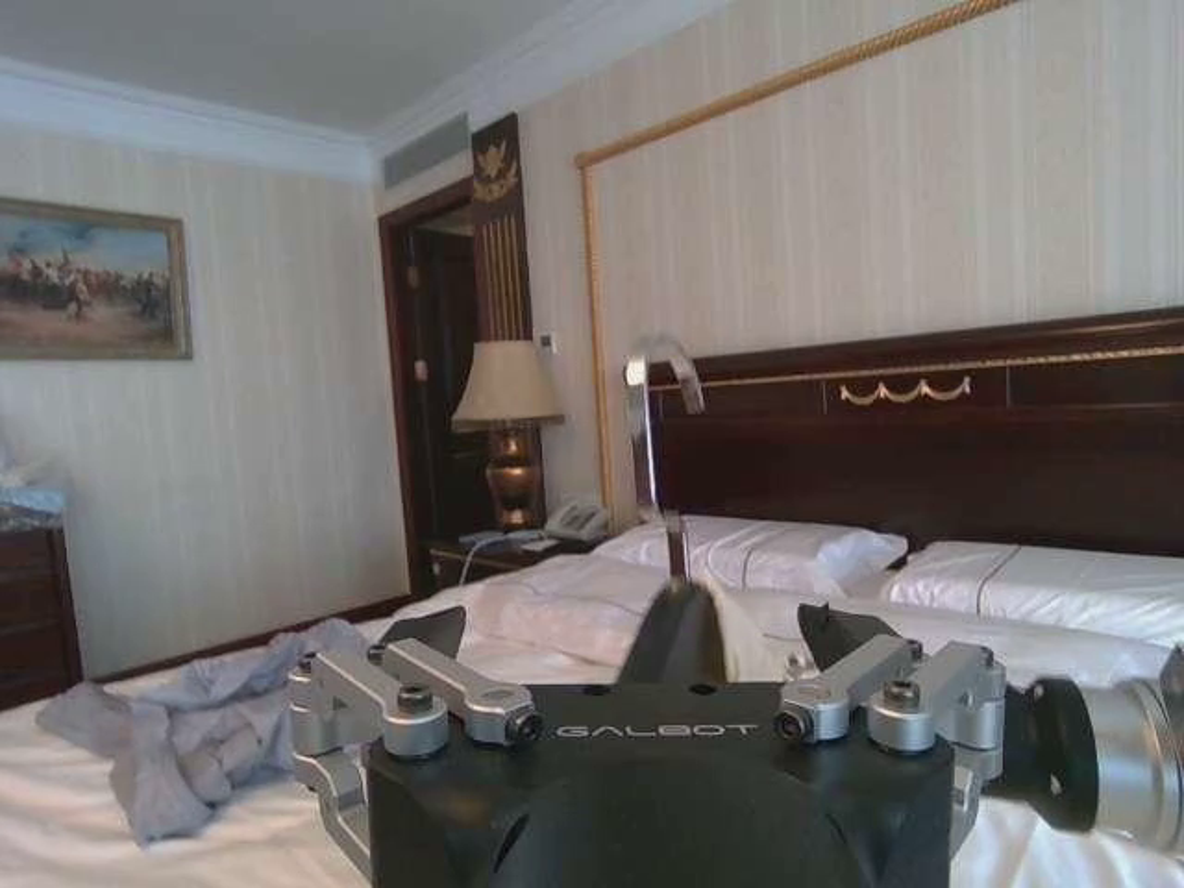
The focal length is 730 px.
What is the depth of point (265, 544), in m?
3.437
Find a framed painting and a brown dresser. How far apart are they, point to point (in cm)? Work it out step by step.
Framed painting: pixel (93, 278), depth ≈ 293.1 cm
Brown dresser: pixel (39, 633), depth ≈ 244.0 cm
Offset in the image plane ≈ 133.0 cm
Depth offset = 293.1 - 244.0 = 49.1 cm
Straight-line distance = √(offset in the image plane² + depth offset²) = √(133.0² + 49.1²) = 141.8 cm
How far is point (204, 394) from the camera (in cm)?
324.0
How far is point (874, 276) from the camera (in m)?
2.011
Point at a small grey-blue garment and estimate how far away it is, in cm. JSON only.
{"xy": [208, 731], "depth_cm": 98.0}
